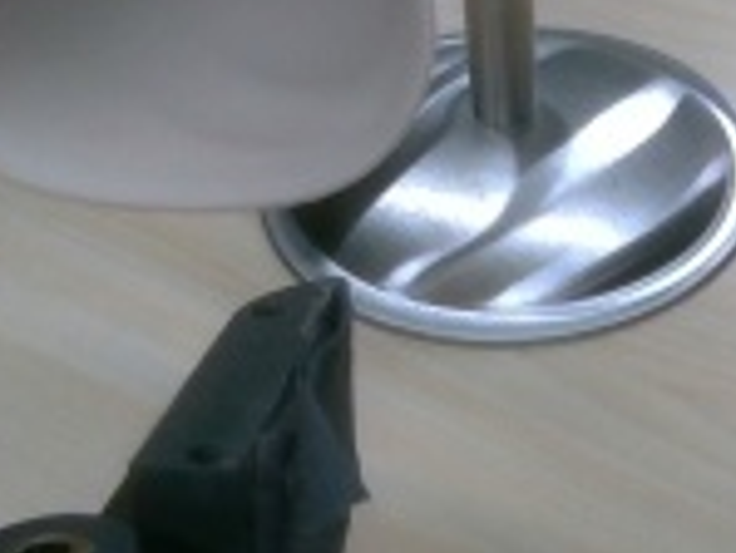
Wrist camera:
What's the camera depth reading for the point at (x=382, y=199)?
Answer: Close to 31.1 cm.
Depth reading at the point at (x=610, y=96)?
Answer: Its depth is about 33.1 cm.
Find the depth of the point at (x=353, y=214).
Answer: Roughly 30.9 cm from the viewpoint.
The point at (x=91, y=476) is how far from the camera?
Answer: Its depth is about 26.3 cm.
Any idea how far the point at (x=610, y=96) is from the point at (x=219, y=372)?
Answer: 26.9 cm or so.
